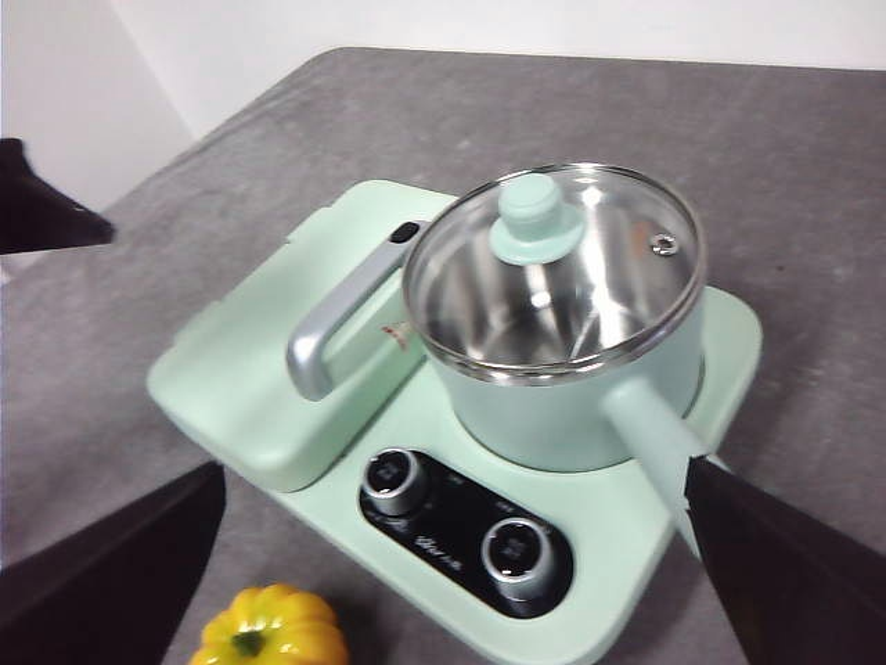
Treating the picture as a map oriented with south at the top, which is further south: the lid or the yellow pumpkin? The lid.
If this image were rotated 180 degrees, on which side of the lid would the yellow pumpkin be, right or left? Right.
For an arm entering from the right edge of the camera's view, which of the yellow pumpkin or the lid is first in line? The lid.
Cropping slivers off the image's lower edge, which object is lost sooner, the lid or the yellow pumpkin? The yellow pumpkin.
